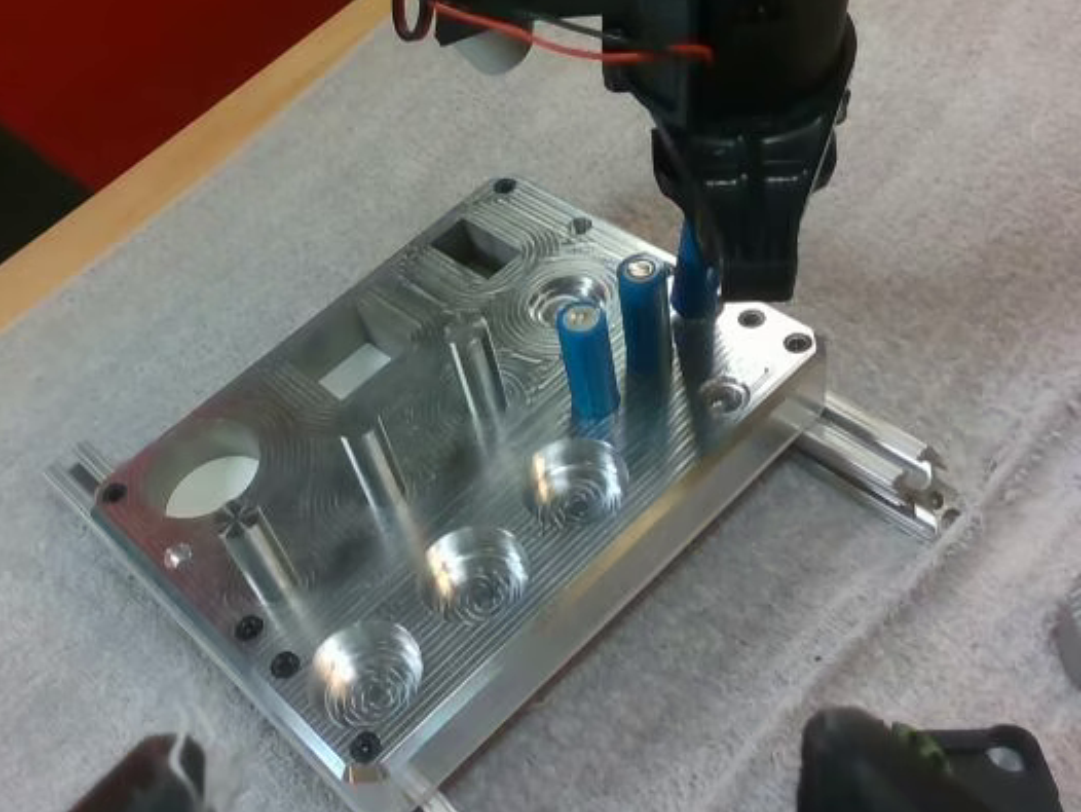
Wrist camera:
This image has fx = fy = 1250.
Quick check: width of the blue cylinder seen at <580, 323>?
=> Just about 17 mm.
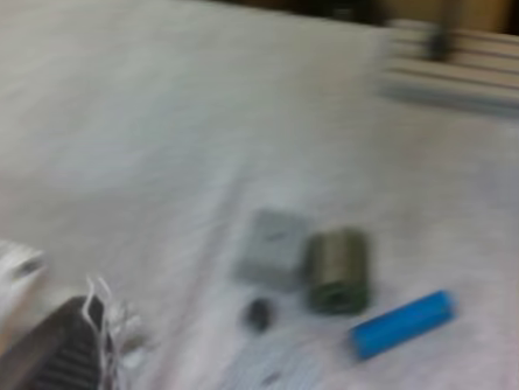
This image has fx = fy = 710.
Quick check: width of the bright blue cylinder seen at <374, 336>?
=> Just about 16 mm.
